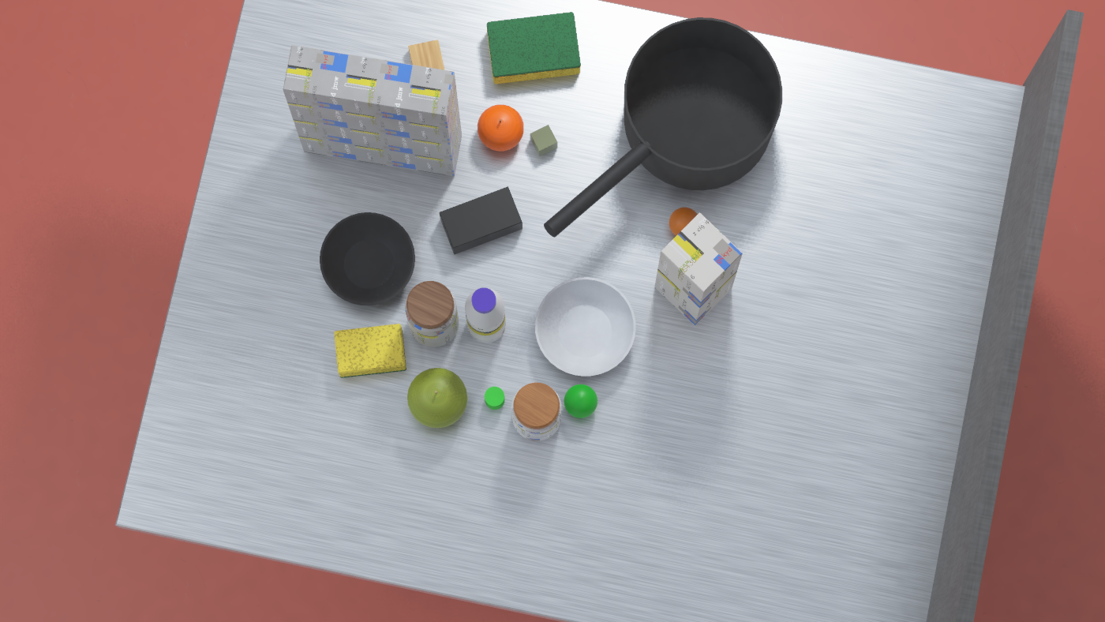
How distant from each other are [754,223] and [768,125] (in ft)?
0.43

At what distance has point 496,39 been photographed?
360.4 centimetres

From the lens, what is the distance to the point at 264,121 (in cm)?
362.1

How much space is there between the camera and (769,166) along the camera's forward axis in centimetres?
360.9

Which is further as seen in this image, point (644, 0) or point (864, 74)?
point (644, 0)

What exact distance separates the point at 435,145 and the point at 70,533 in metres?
1.07

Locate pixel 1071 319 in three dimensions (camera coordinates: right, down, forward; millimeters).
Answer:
(791, 13, 4250)

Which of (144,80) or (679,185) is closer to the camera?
(679,185)

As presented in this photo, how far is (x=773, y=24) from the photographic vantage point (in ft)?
14.25

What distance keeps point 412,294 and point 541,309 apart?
18.3cm

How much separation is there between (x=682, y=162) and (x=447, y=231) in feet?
1.05

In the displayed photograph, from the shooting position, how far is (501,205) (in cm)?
355.9

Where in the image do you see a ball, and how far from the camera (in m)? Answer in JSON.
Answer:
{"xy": [580, 401], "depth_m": 3.504}

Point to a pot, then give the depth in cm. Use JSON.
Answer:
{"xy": [692, 110], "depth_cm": 362.0}

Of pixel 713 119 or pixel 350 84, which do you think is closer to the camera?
pixel 350 84

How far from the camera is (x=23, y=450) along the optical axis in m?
4.21

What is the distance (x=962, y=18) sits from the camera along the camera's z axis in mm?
4346

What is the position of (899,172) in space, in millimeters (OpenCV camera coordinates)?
(449, -179, 3608)

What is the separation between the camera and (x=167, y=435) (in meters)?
3.54
